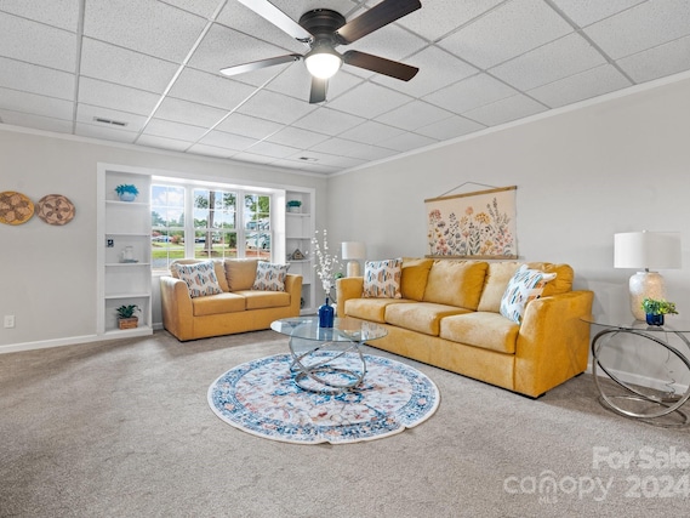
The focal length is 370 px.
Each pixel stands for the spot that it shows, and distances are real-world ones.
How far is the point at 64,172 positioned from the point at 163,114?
1.65 meters

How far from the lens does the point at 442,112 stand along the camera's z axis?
3.62 meters

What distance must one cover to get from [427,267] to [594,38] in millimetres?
2618

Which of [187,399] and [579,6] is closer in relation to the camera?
[579,6]

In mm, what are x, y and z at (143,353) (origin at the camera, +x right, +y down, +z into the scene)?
(-2139, 1003, 3826)

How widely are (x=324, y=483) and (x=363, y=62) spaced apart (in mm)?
2272

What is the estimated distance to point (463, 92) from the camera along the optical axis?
10.4 ft

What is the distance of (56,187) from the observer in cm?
413

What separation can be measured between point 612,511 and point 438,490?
0.72 metres

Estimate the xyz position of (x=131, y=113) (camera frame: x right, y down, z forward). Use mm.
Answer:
(-2091, -1422, 3523)

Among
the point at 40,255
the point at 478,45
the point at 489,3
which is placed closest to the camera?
the point at 489,3

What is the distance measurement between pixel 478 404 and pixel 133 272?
14.6 feet

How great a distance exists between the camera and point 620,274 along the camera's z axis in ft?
10.5

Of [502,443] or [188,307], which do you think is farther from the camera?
[188,307]

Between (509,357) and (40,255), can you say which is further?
(40,255)

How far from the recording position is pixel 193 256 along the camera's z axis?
5508mm

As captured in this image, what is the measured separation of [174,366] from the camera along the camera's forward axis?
3.38 m

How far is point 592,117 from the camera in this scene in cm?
336

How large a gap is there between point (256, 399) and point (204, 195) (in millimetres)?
3883

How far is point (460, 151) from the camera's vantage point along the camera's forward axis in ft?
14.5

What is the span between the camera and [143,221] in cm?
488

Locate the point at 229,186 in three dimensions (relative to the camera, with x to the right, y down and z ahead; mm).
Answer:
(-1795, -1128, 5655)

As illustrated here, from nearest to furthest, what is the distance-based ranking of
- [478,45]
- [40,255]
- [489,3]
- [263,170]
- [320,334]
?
[489,3] < [478,45] < [320,334] < [40,255] < [263,170]
